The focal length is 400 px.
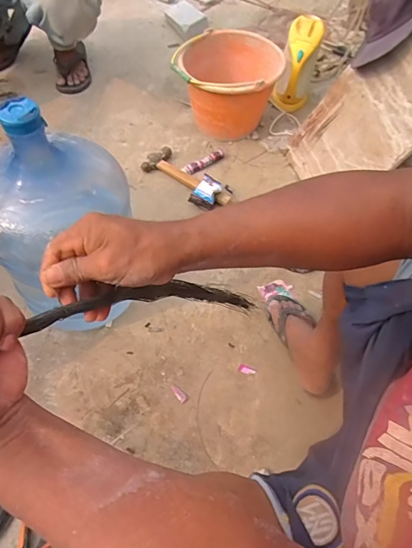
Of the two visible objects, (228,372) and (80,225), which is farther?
(228,372)

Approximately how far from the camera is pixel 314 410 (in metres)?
0.850

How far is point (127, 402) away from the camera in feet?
2.755

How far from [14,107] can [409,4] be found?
3.016 feet

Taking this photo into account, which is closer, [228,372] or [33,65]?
[228,372]

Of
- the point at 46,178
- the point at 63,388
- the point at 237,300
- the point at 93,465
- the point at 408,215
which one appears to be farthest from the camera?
the point at 63,388

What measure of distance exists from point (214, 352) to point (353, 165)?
614 millimetres

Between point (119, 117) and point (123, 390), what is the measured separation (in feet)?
3.093

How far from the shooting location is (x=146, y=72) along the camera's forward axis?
1.472m

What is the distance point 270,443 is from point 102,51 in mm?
1514

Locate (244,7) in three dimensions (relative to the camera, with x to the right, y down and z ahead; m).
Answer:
(0.174, -1.216, 1.804)

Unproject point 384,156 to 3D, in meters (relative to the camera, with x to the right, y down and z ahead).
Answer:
(0.436, -0.288, 0.967)

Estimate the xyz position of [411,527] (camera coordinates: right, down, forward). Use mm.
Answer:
(123, 151, 236)

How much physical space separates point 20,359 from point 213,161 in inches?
41.47

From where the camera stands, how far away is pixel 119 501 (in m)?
0.240

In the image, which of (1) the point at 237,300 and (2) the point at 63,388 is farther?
(2) the point at 63,388

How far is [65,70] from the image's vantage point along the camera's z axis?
1.421m

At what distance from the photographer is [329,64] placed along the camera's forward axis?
1.528 metres

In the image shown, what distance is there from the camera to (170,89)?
4.837 feet

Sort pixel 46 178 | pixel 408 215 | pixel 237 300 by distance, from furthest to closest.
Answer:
pixel 237 300 > pixel 46 178 > pixel 408 215

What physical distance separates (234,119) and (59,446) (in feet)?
3.722

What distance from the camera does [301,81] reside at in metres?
1.479

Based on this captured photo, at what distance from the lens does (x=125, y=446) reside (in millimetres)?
793
